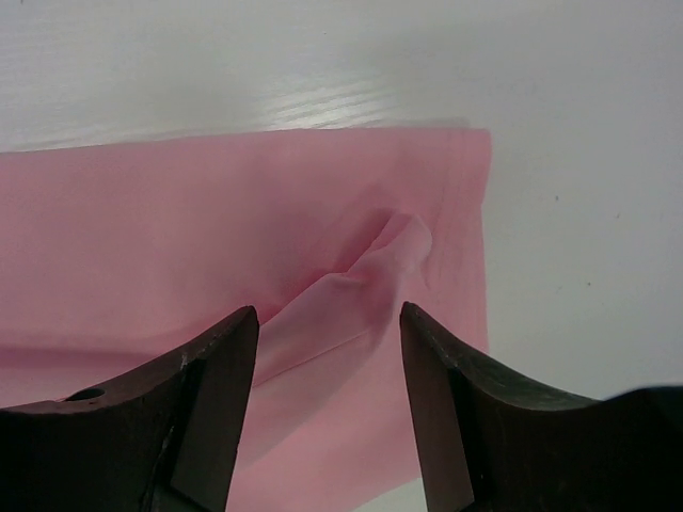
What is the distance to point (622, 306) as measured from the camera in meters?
0.243

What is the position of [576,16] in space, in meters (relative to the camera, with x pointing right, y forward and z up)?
(0.108, 0.193, 0.112)

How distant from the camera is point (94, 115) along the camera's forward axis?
15.0 cm

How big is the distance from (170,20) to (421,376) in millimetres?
148

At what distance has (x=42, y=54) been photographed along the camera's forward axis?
14.2 cm

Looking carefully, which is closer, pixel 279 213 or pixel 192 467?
pixel 192 467

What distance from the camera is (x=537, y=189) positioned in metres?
0.209

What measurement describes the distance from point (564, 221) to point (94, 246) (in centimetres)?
21.8

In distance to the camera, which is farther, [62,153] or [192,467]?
[62,153]

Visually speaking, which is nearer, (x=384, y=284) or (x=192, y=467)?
(x=192, y=467)

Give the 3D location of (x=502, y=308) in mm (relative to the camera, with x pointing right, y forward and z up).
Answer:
(83, 220, -26)

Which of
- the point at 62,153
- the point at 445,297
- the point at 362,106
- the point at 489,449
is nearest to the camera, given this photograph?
the point at 489,449

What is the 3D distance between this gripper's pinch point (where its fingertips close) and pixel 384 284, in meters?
0.041

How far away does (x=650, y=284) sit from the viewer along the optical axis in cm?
24.4

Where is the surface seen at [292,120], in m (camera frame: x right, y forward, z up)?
(-0.020, 0.169, 0.056)

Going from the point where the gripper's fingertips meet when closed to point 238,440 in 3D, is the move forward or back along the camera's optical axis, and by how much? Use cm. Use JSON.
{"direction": "back", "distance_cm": 2.8}

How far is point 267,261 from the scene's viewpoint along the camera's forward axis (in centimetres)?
17.9

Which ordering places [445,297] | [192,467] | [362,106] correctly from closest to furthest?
[192,467]
[362,106]
[445,297]

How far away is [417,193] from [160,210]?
0.357 feet

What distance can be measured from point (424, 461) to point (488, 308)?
0.403ft

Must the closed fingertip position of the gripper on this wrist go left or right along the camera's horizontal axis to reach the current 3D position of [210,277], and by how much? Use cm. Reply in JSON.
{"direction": "left", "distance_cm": 5.0}

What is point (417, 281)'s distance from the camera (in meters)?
0.198

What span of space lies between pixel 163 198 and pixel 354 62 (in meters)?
0.094

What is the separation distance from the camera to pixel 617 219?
0.743 feet

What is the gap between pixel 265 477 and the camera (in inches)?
7.86

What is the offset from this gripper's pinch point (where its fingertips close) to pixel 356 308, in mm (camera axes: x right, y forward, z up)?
(11, 33, -2)

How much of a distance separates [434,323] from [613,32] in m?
0.182
